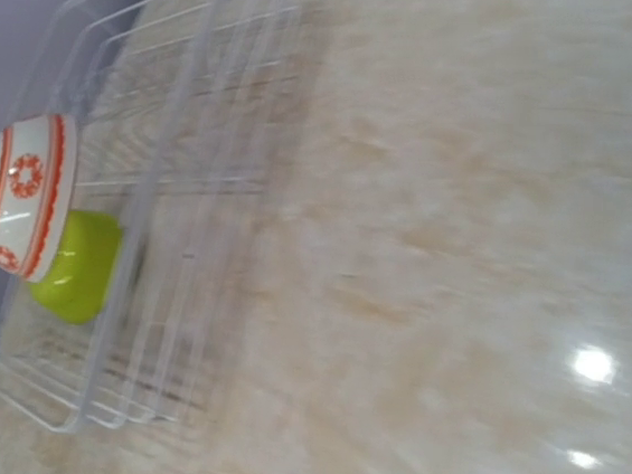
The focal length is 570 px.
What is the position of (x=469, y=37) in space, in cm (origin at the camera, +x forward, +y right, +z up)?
(39.5, 11.1, 14.5)

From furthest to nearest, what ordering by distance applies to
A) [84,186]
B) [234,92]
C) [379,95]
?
1. [84,186]
2. [234,92]
3. [379,95]

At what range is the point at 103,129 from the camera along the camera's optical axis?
667 millimetres

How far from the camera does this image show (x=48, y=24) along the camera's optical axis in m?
0.682

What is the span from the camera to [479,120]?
1.202ft

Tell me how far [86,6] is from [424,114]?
0.557m

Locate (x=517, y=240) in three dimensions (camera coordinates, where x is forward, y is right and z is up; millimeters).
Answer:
(322, 117, -2)

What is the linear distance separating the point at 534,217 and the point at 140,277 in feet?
1.165

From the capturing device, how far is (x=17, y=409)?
57.4 cm

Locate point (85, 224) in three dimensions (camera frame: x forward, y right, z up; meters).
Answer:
(0.491, -0.207, 0.012)

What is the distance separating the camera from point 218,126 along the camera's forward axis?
52.8 centimetres

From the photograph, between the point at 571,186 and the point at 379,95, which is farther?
the point at 379,95

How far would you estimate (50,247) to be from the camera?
0.320 metres

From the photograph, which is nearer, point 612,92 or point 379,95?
point 612,92

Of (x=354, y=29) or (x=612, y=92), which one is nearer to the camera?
(x=612, y=92)

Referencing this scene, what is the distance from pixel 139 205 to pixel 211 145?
6.94 inches

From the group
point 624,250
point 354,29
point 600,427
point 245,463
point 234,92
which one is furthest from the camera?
point 234,92

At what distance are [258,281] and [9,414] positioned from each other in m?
0.379

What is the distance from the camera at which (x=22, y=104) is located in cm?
67.6

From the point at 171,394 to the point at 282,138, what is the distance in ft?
0.748

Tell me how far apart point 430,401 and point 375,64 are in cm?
26.2

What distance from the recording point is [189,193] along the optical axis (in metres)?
0.517

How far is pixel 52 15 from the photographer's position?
0.684 metres
